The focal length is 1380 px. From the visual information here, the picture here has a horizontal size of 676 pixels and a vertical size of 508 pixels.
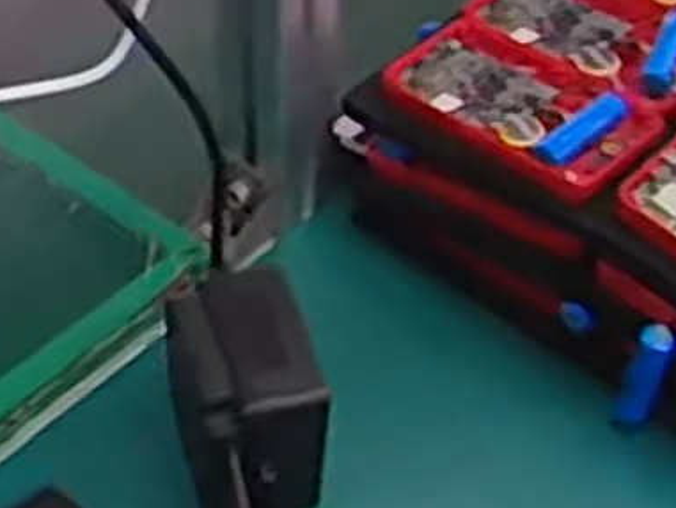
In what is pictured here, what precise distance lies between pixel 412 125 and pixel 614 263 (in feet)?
0.395

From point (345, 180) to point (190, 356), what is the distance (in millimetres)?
170

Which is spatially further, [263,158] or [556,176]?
[263,158]

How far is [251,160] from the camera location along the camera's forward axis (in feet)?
2.230

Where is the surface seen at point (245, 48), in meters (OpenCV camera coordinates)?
(-0.043, -0.095, 0.641)

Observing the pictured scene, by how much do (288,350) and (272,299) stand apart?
35mm

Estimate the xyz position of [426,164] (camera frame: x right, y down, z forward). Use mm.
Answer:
(42, -42, 655)

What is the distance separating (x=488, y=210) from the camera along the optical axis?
2.106ft

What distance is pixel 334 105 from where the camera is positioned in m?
0.664

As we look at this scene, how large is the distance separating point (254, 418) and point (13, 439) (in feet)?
0.434

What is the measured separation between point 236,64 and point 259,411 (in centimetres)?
19.7

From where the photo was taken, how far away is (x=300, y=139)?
2.156 feet

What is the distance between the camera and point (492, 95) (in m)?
0.649

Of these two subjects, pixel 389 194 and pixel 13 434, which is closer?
pixel 13 434

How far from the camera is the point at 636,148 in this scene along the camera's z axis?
61.7 centimetres

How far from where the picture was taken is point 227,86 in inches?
26.04

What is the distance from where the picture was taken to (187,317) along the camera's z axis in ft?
1.871

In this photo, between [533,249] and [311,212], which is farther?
[311,212]

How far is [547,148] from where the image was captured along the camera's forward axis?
2.019 feet

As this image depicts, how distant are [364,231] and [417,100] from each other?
0.082 metres

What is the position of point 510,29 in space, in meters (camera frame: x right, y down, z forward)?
(0.085, -0.110, 0.683)
